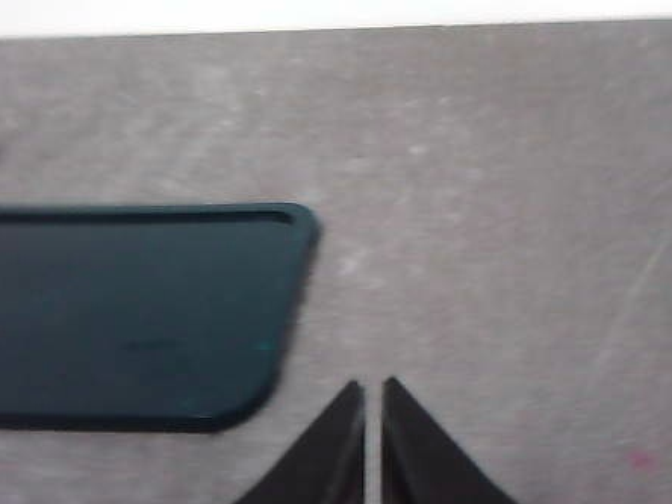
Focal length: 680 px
Question: How far off is the spot at pixel (401, 233) from whoever took this picture? Round it. Write numbers in words.
Answer: thirty-seven centimetres

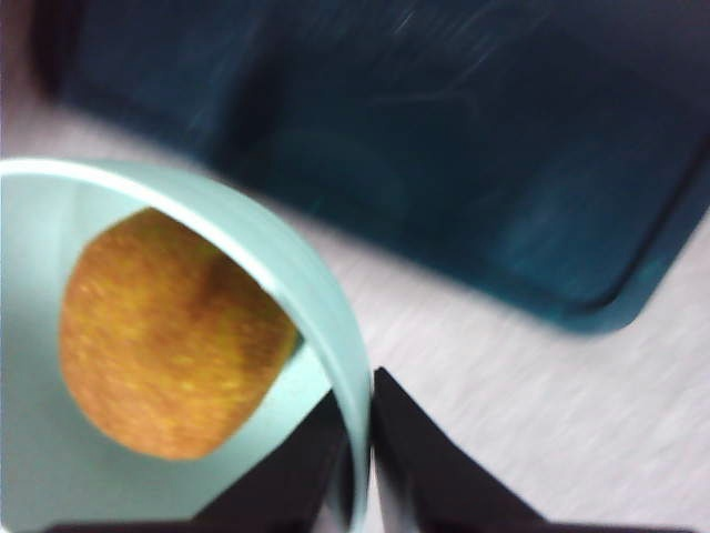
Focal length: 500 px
Question: How far off is the spot at pixel (636, 383) from whoever took this picture? Round it. Write numbers in words.
Answer: twenty-two centimetres

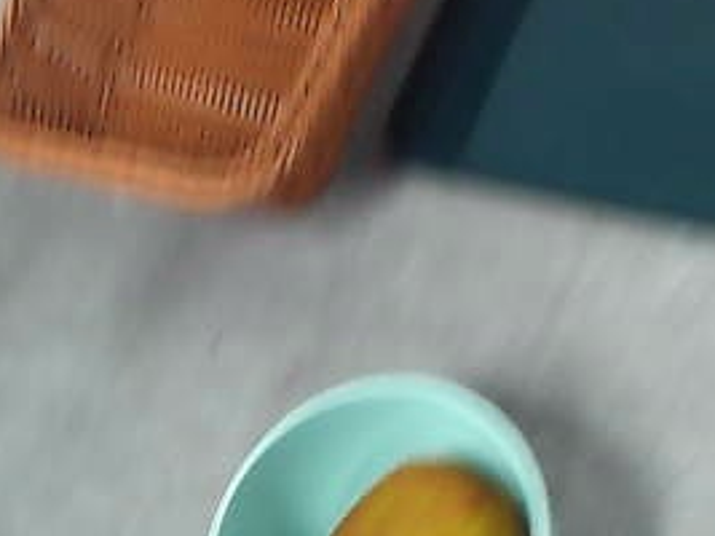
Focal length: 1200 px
Question: How far off is the spot at pixel (250, 414) from whoever took this picture? Round it. Write numbers in words.
Answer: forty-nine centimetres

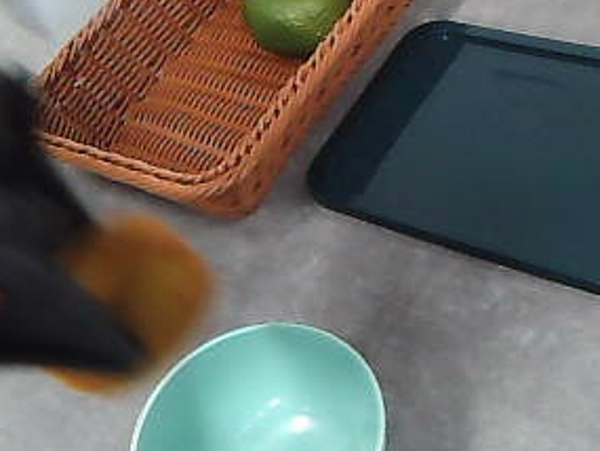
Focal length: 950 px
Question: How far off is the whole tray at (580, 163) from whoever took this picture? Round it. Write numbers in words.
Answer: fifty-three centimetres

